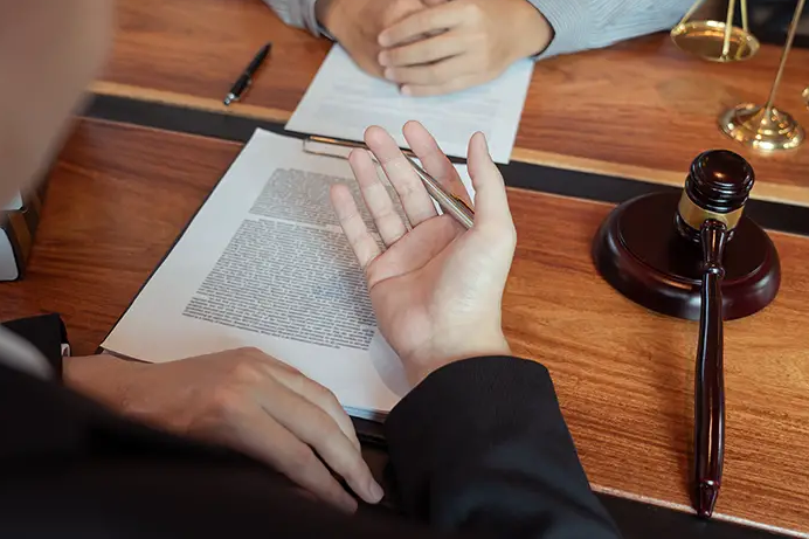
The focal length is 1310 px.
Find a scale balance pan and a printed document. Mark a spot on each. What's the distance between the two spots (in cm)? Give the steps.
Scale balance pan: pixel (713, 41), depth ≈ 118.0 cm
Printed document: pixel (271, 281), depth ≈ 94.1 cm
Difference in the image plane ≈ 43.3 cm
Depth difference = 118.0 - 94.1 = 23.9 cm
Straight-line distance = √(difference in the image plane² + depth difference²) = √(43.3² + 23.9²) = 49.5 cm
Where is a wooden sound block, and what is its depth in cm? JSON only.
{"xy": [679, 260], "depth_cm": 93.4}
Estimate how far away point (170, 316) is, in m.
0.92
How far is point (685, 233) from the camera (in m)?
0.94
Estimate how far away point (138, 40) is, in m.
1.23
